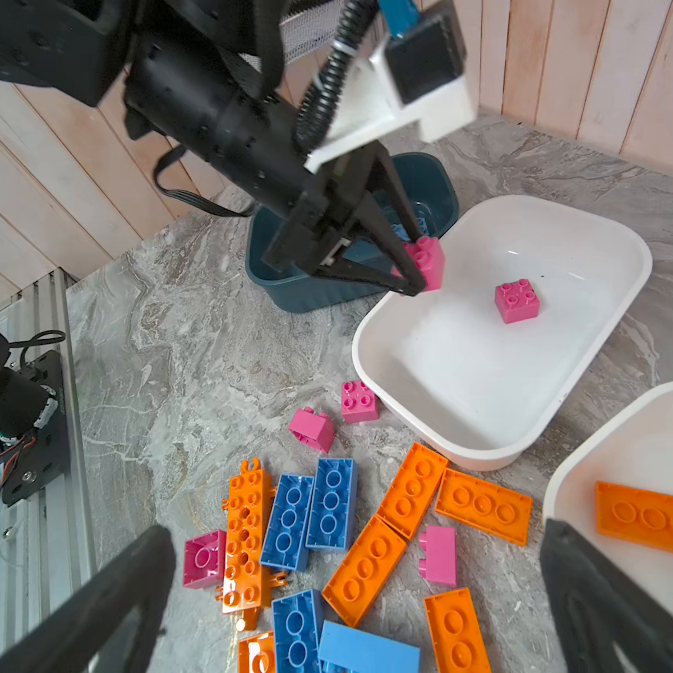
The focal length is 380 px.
(1) If a box is put right beside the orange brick at [369, 562] on its right-hand side in the picture, is it horizontally closer to the orange lego at [665, 522] than the orange brick at [369, 562] is?
Solution: yes
(2) If I'm facing the camera, should I look to my right or left of the orange brick at [369, 562] to find the orange lego at [665, 522]?
Solution: left
